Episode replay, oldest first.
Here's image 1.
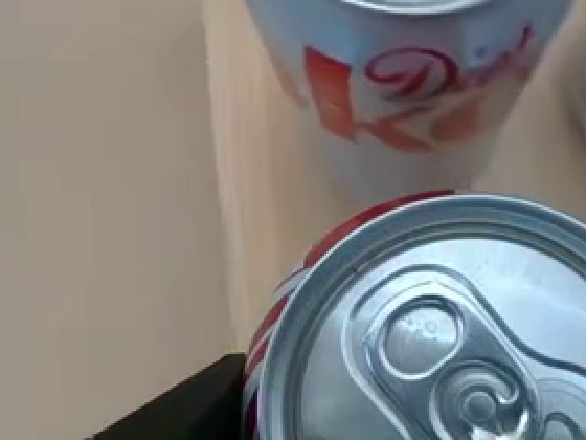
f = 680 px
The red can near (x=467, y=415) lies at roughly 0.085 meters from the camera.
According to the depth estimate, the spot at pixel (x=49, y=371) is 0.276 meters from the camera.
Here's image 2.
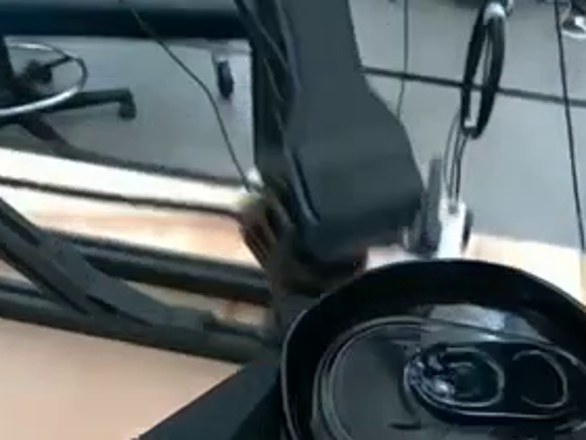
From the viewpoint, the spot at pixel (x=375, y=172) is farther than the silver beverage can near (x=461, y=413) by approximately 0.253 meters.
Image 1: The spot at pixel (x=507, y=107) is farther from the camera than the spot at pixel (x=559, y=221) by 0.058 meters.
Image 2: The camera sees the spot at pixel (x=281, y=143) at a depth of 0.350 meters.
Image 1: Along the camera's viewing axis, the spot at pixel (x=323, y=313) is 0.091 meters out.
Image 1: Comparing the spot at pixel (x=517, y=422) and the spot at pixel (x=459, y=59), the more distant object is the spot at pixel (x=459, y=59).
